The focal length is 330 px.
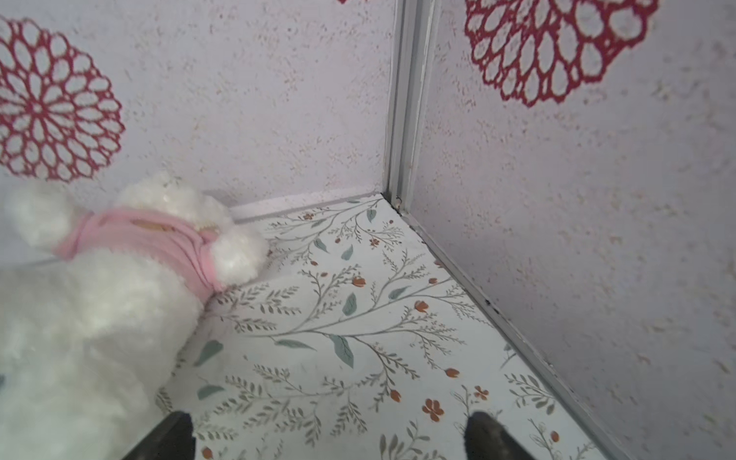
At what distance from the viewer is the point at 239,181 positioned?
0.485 meters

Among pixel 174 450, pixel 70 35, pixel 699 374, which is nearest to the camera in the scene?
pixel 174 450

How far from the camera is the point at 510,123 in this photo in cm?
36.6

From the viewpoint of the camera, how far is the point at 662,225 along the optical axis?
26.1cm

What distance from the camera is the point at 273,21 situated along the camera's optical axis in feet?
1.339

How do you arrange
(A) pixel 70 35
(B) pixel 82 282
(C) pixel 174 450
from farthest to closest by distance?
(A) pixel 70 35 → (B) pixel 82 282 → (C) pixel 174 450

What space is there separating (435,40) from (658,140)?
11.13 inches

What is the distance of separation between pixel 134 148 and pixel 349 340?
0.364 meters

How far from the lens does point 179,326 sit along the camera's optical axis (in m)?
0.253

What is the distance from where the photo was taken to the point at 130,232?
0.276m

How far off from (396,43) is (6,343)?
50.7cm

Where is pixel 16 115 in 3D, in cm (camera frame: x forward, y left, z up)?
(33.7, 40.6, 12.3)

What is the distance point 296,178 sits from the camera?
52.4cm

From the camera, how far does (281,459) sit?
234 mm

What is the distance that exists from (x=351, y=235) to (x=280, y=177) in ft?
0.506

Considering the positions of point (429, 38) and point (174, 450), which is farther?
point (429, 38)

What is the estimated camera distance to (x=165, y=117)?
40.5cm

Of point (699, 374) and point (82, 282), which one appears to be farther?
point (699, 374)

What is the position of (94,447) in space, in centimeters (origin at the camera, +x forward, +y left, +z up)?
(14.8, 14.0, -10.4)

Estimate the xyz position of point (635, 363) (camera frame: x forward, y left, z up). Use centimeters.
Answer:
(29.2, -21.6, -10.3)

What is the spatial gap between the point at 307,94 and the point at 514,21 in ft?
0.847

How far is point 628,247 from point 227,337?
35.6 centimetres

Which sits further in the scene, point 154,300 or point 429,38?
point 429,38
